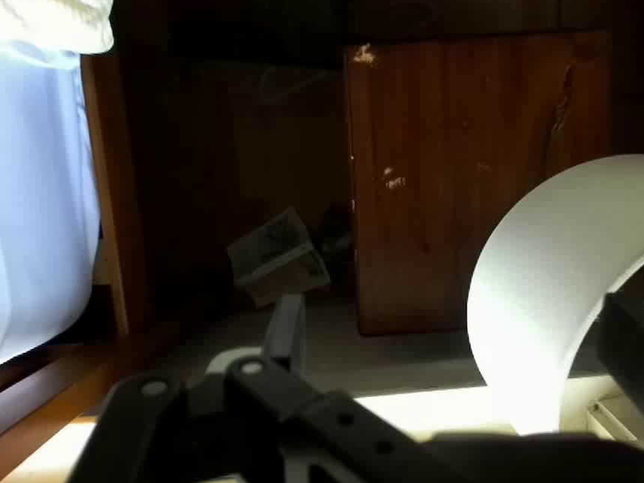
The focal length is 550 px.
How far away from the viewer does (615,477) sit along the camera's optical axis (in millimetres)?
85

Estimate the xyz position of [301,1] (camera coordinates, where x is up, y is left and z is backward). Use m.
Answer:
(0.342, 0.028, -0.792)

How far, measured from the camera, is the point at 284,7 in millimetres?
818

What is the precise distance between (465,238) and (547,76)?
9.71 inches

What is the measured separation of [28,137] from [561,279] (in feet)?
1.99

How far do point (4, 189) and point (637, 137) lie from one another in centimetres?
123.8

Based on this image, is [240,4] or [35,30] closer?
[35,30]

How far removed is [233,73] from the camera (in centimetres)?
124.5

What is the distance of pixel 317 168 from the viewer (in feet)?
4.19

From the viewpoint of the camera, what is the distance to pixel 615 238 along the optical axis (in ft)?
1.23

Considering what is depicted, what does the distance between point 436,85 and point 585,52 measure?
0.20 metres

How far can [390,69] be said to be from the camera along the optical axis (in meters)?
0.75

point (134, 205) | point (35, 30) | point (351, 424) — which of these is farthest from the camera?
point (134, 205)

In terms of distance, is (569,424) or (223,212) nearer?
(569,424)

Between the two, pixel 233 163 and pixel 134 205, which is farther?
pixel 233 163

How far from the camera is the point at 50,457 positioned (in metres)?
0.63

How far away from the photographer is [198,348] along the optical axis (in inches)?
40.35

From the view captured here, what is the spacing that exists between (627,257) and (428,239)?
16.96 inches

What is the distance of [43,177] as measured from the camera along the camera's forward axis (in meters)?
0.70

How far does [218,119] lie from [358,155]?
600 millimetres

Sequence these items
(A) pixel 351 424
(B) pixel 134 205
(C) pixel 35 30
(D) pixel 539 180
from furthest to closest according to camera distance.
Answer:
(B) pixel 134 205, (D) pixel 539 180, (C) pixel 35 30, (A) pixel 351 424

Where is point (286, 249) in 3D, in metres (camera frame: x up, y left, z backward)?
(-0.018, 0.083, -1.315)

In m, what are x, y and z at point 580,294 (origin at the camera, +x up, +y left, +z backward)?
(-0.037, -0.177, -0.369)
